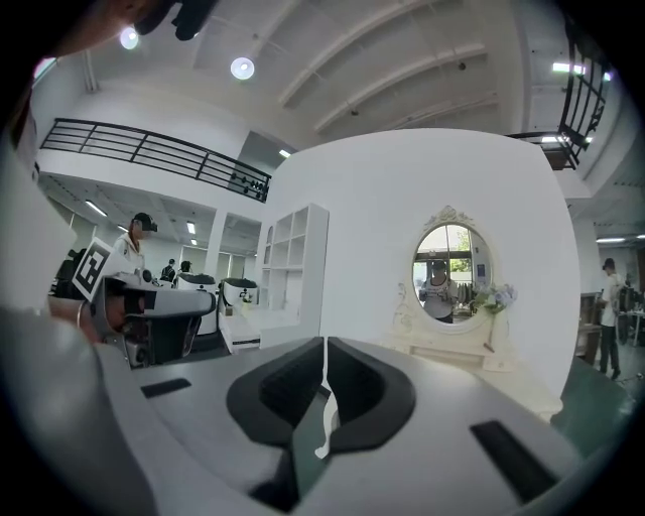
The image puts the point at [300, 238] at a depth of 1.5 m.
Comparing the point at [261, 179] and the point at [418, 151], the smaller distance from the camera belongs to the point at [418, 151].
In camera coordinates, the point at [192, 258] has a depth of 5.5 m.
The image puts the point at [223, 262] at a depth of 5.7 m.
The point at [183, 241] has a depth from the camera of 5.2 m.
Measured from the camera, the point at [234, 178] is 2.9 m away.
